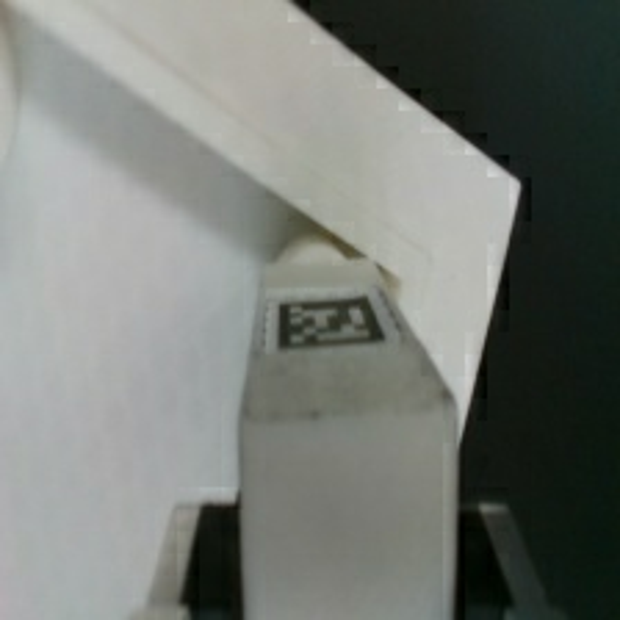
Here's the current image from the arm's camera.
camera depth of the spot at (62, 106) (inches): 5
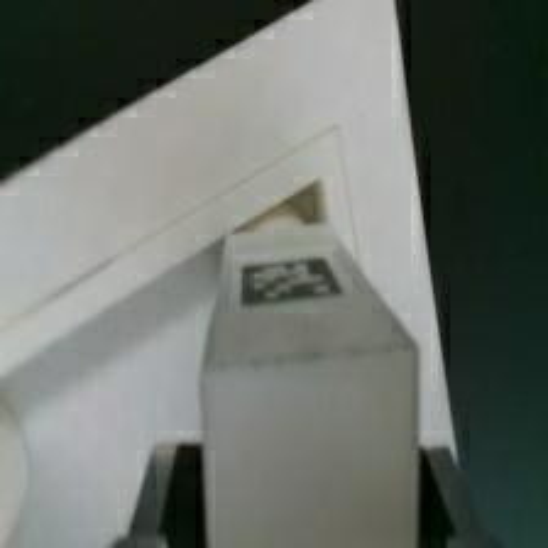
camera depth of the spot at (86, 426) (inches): 6
